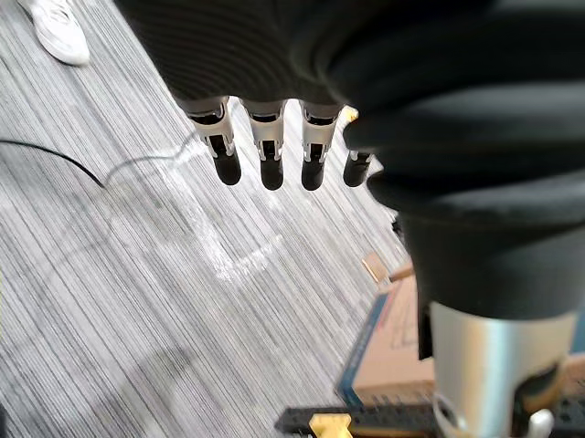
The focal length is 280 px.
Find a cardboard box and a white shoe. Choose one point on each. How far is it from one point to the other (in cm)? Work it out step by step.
Cardboard box: pixel (393, 347), depth ≈ 72.7 cm
White shoe: pixel (60, 32), depth ≈ 64.6 cm
Difference across the image ≈ 112.5 cm
Depth difference = 72.7 - 64.6 = 8.1 cm
Distance = √(difference across the image² + depth difference²) = √(112.5² + 8.1²) = 112.8 cm
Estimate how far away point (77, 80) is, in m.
0.67
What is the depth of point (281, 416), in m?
0.62
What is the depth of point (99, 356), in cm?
47.1
